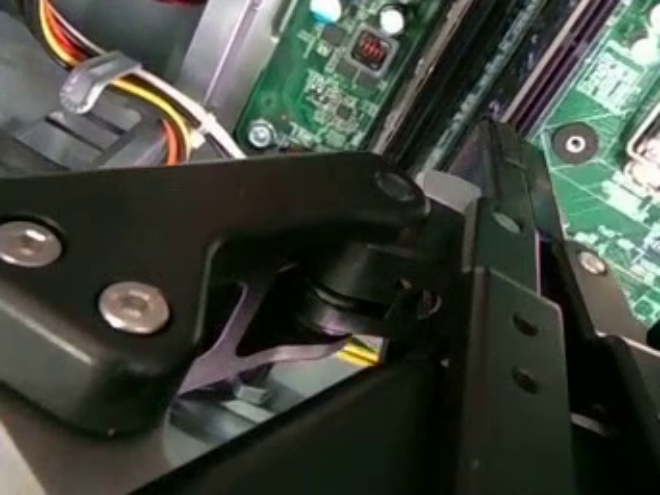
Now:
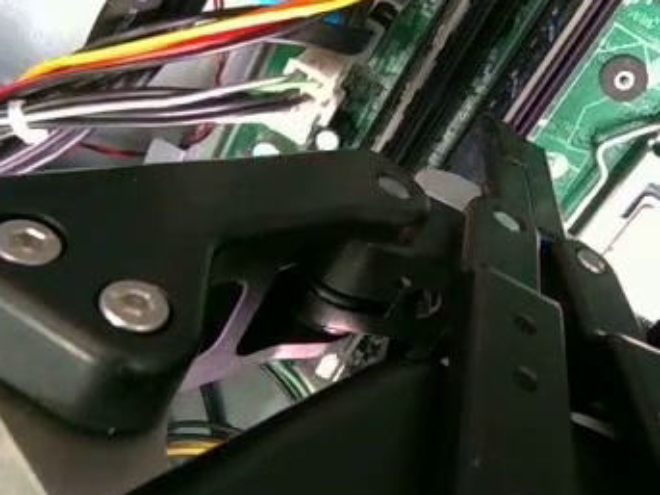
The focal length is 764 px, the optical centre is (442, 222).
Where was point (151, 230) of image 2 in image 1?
on the gripper
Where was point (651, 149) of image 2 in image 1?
out of view
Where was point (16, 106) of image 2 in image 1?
out of view
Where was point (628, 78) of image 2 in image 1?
out of view
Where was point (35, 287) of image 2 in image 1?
on the gripper
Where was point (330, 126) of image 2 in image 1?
out of view
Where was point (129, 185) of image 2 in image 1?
on the gripper
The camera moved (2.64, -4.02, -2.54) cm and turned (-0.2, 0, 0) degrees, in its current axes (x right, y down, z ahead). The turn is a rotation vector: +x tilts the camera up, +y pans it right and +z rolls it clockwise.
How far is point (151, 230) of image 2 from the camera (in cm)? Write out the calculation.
Match in image 1: it moves with the camera, so can't triangulate
Estimated depth: about 8.2 cm
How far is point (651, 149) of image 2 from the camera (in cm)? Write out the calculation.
Match in image 1: out of view, so can't triangulate
Estimated depth: about 19.5 cm
